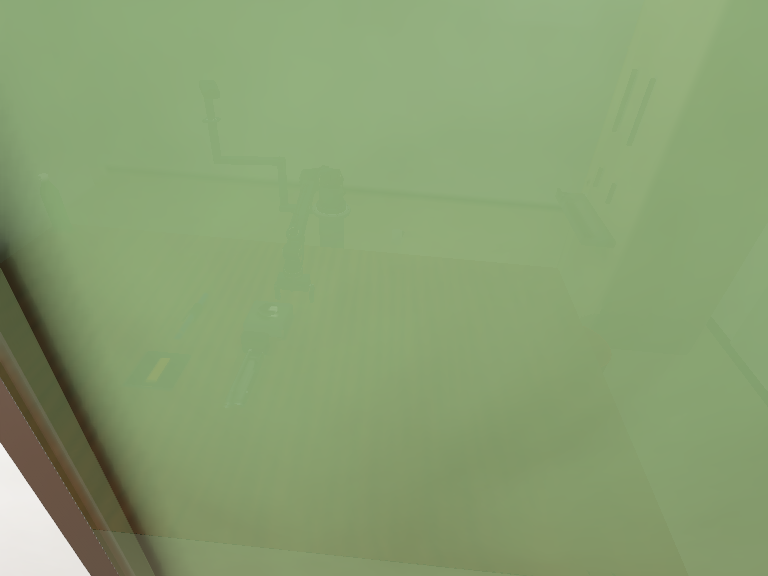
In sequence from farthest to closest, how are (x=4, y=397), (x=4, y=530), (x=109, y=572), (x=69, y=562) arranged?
(x=69, y=562), (x=4, y=530), (x=109, y=572), (x=4, y=397)

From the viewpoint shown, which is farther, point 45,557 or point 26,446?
point 45,557

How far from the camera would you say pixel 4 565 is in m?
0.611

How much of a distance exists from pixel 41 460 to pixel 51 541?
0.874ft

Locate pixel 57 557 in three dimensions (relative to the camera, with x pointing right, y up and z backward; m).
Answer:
(-0.411, -0.339, -0.585)

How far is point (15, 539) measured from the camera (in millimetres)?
564

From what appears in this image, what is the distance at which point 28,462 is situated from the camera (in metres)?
0.388

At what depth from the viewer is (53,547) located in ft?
1.867

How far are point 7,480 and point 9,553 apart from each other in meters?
0.189

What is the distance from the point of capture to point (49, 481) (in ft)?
1.322

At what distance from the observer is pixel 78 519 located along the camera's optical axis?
1.440 ft

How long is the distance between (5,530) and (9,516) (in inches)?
1.60

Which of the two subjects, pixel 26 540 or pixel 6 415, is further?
pixel 26 540

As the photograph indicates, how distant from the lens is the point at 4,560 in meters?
0.602

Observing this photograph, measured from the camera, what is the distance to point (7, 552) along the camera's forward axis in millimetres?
587

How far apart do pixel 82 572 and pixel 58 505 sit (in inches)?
10.44

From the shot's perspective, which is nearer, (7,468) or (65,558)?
(7,468)

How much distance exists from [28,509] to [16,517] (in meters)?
0.031

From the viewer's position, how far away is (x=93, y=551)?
1.562 feet

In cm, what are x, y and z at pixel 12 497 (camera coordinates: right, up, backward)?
(-40.4, -22.8, -50.5)

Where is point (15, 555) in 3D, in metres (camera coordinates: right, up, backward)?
(-0.468, -0.340, -0.591)

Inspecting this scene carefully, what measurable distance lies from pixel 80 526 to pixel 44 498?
1.94 inches

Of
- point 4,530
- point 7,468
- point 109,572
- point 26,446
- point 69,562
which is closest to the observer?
point 26,446
